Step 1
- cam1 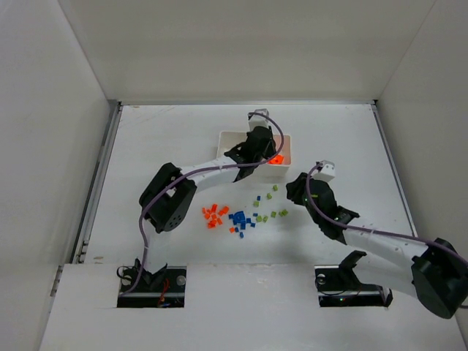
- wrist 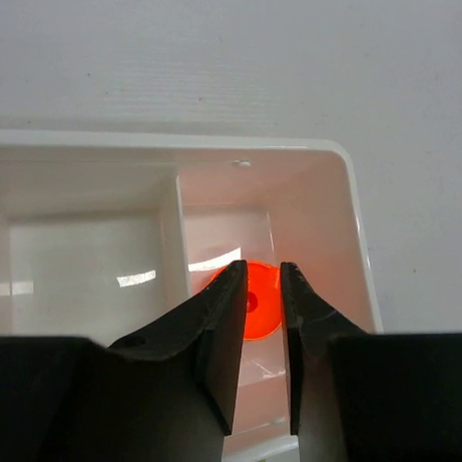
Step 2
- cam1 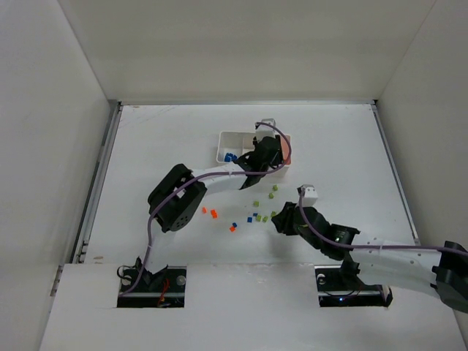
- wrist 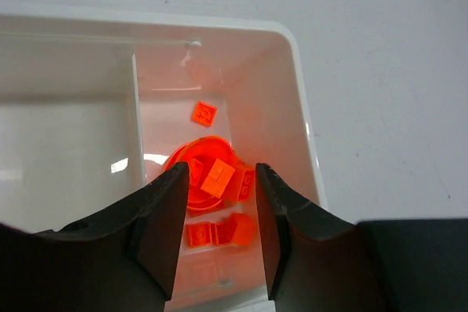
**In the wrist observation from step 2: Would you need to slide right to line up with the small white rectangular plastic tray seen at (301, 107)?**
Yes

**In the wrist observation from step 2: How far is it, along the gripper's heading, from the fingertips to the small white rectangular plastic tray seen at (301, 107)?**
38 millimeters

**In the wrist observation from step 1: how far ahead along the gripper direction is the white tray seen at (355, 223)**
49 millimeters

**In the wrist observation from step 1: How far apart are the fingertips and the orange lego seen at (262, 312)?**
88 millimeters

